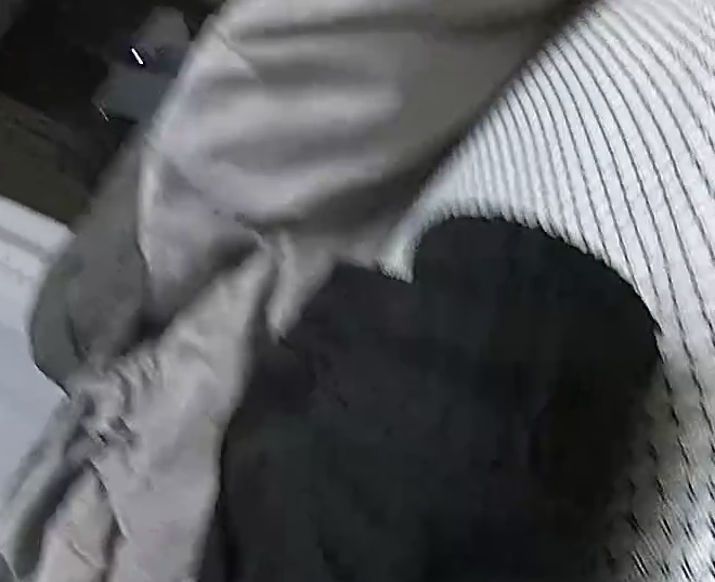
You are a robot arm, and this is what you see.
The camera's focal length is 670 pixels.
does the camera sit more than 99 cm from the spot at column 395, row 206 No.
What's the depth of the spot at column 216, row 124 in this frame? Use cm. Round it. 46 cm.
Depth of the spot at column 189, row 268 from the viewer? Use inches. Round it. 21 in.
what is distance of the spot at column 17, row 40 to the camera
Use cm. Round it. 322 cm.
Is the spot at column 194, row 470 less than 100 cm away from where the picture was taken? Yes.
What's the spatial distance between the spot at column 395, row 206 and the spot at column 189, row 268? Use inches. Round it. 7 in.
